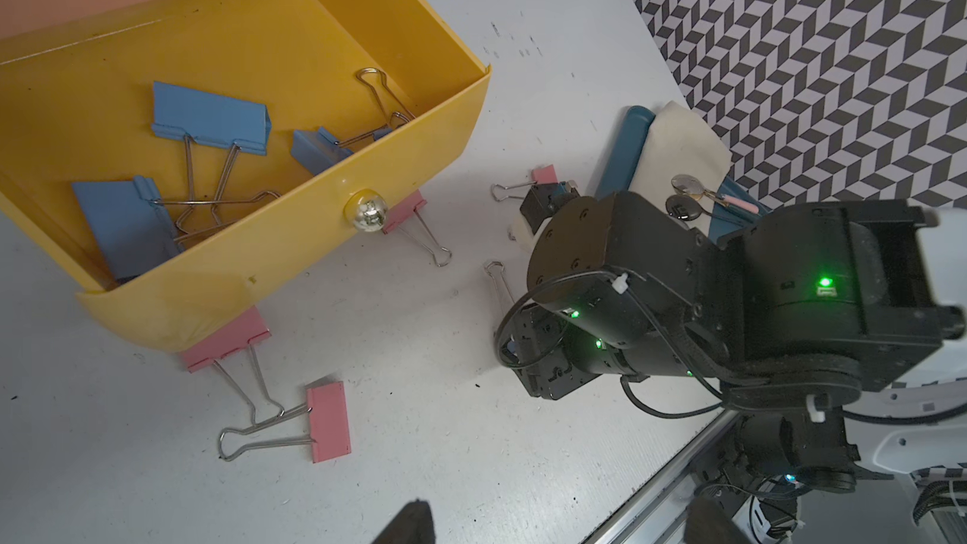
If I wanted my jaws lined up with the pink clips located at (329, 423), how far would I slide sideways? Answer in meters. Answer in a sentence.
The lateral move that lines the hand up with the pink clips located at (329, 423) is 0.160 meters left.

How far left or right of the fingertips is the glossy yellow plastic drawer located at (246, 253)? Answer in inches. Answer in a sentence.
The side offset from the fingertips to the glossy yellow plastic drawer located at (246, 253) works out to 5.3 inches left.

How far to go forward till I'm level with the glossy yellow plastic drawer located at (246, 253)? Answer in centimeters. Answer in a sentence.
The fingertips would come level with the glossy yellow plastic drawer located at (246, 253) after a forward move of 10.5 centimeters.

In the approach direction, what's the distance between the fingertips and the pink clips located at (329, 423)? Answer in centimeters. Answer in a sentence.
Along the gripper's pointing direction, the pink clips located at (329, 423) lies ahead of the fingertips by 16.1 centimeters.

